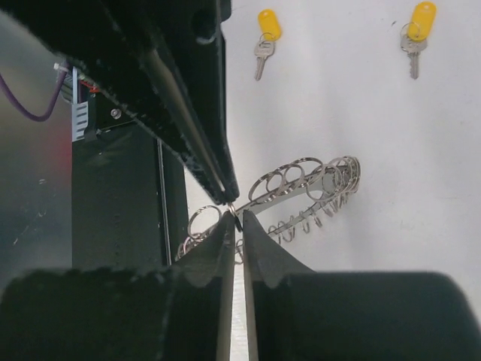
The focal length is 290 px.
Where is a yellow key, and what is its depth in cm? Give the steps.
Pixel: (425, 11)
Edges: (412, 18), (432, 24)
Apparent size = sqrt((432 - 412)^2 + (24 - 18)^2) = 21 px
Real size: about 2.2 cm
Distance = focal length * real size / apparent size = 290 * 2.2 / 21 = 30.4 cm
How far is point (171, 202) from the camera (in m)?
0.360
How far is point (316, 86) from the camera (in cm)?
33.9
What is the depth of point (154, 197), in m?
0.362
